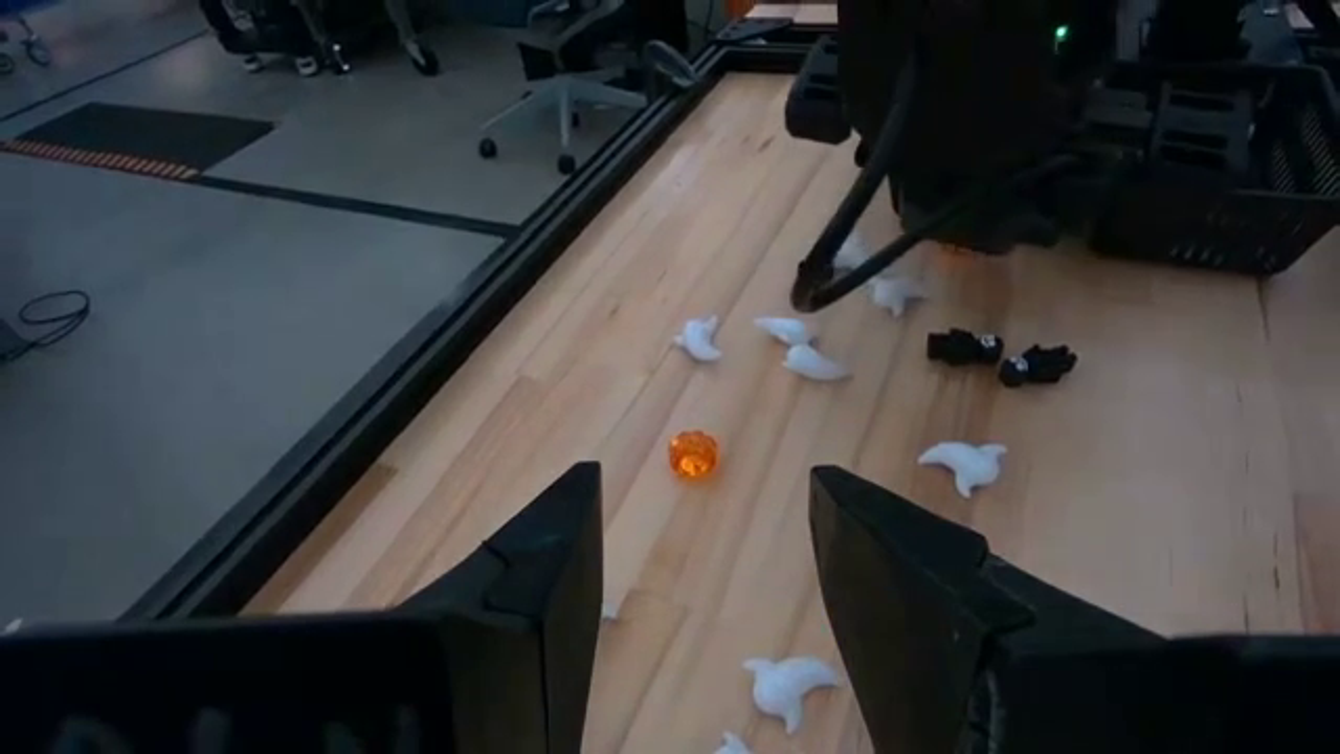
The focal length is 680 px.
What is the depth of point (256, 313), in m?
2.008
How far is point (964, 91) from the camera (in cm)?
19.1
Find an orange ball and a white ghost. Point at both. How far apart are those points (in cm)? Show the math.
Orange ball: at (696, 453), depth ≈ 30.7 cm
White ghost: at (970, 459), depth ≈ 28.8 cm
Difference across the image ≈ 11.6 cm
Depth difference = 30.7 - 28.8 = 1.9 cm
Distance = √(difference across the image² + depth difference²) = √(11.6² + 1.9²) = 11.8 cm
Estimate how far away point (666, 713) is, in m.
0.237
